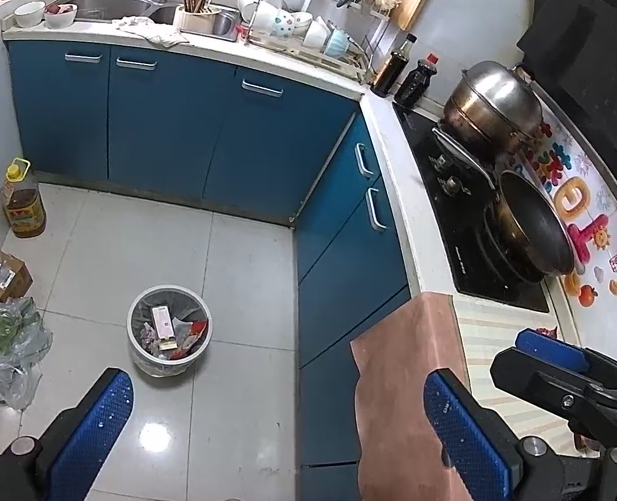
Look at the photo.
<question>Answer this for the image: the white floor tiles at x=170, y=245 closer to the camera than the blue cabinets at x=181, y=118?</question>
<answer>No.</answer>
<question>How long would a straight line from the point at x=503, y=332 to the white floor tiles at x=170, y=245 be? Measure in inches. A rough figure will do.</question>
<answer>Around 48in, point to point.</answer>
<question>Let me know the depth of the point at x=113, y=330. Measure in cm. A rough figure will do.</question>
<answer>Roughly 107cm from the viewpoint.</answer>
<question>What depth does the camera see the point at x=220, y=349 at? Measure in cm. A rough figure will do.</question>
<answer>Roughly 119cm.</answer>
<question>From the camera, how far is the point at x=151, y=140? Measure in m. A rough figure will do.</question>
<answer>The point at x=151, y=140 sits about 1.13m away.</answer>
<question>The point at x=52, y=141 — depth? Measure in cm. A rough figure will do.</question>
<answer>106cm, roughly.</answer>
